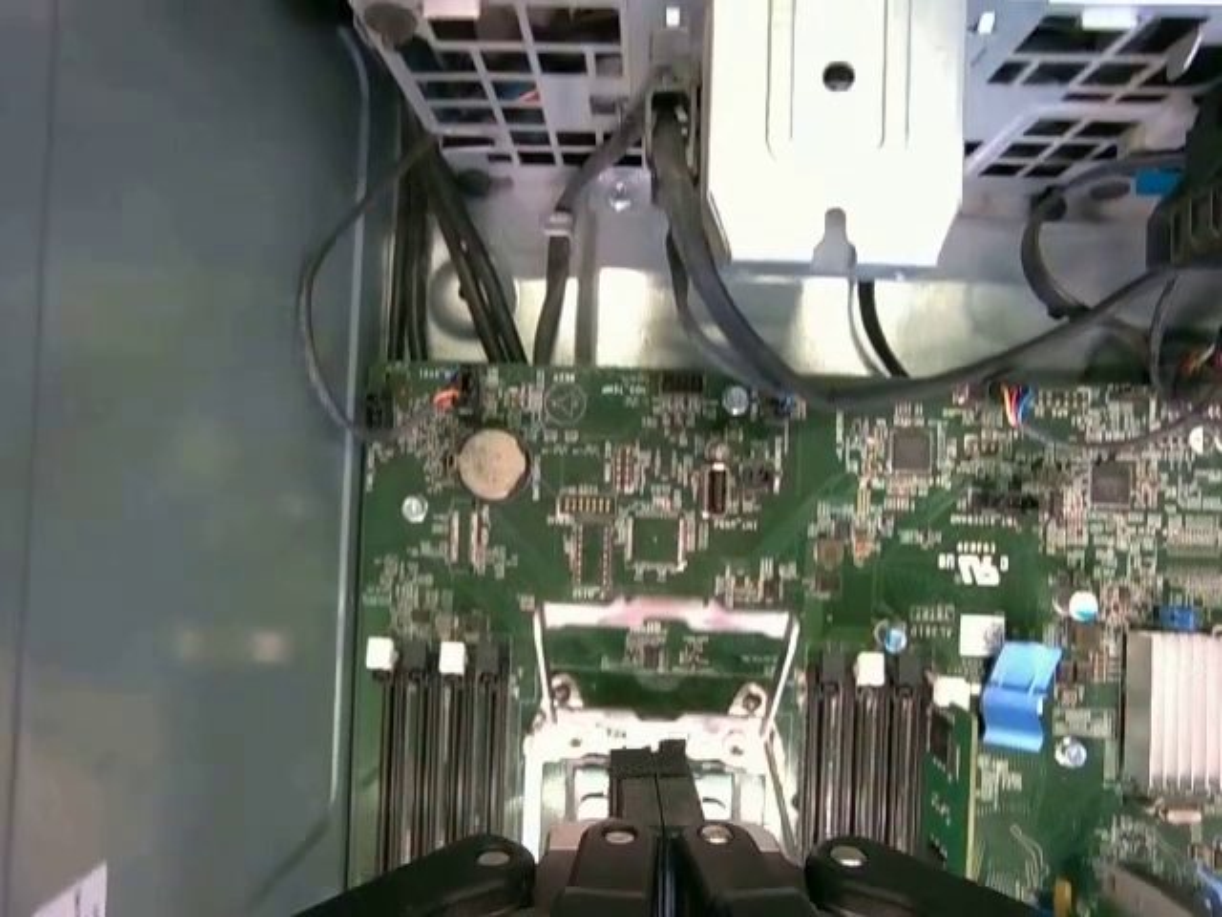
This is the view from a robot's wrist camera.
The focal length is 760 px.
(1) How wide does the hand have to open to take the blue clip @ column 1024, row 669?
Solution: approximately 1.7 cm
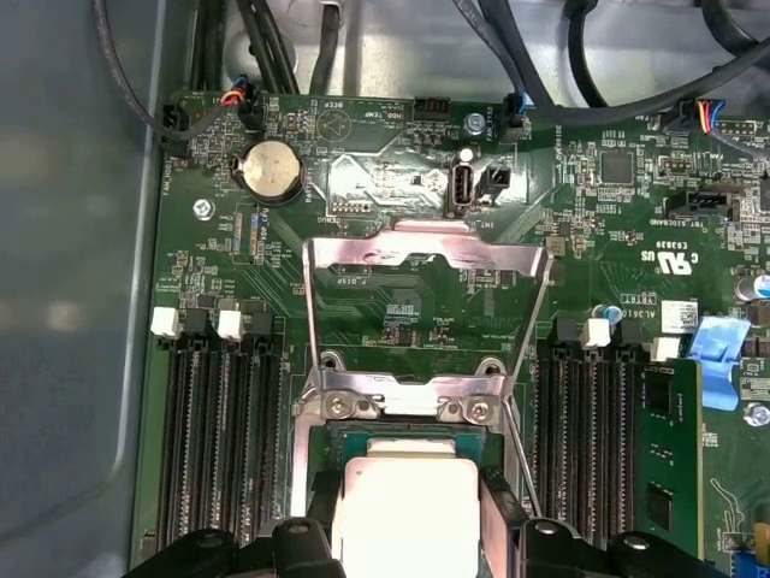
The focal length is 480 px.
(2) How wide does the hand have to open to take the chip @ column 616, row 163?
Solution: approximately 1.1 cm
